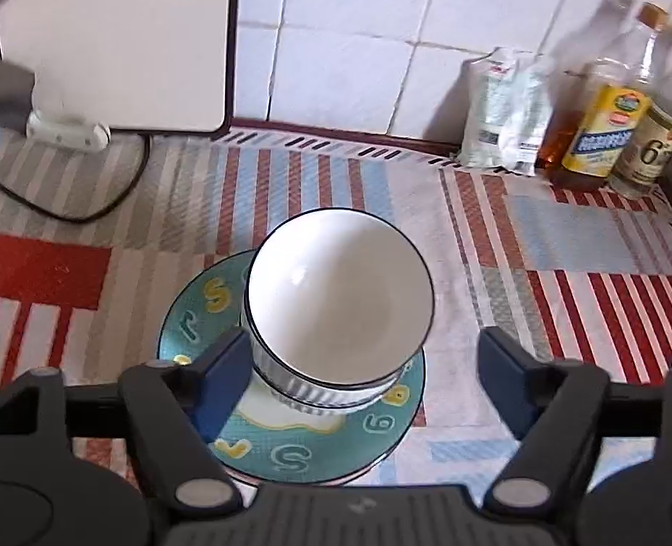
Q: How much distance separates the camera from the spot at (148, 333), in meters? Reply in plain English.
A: 0.431 m or so.
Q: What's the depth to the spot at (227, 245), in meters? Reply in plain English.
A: 0.499 m.
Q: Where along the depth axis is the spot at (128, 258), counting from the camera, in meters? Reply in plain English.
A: The depth is 0.471 m.
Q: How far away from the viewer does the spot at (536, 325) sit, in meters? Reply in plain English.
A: 0.503 m from the camera.
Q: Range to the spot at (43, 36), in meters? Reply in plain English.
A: Somewhere near 0.463 m.
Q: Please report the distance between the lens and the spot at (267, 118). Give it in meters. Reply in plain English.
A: Close to 0.622 m.
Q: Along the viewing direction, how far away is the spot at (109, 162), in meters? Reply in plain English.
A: Depth: 0.535 m.
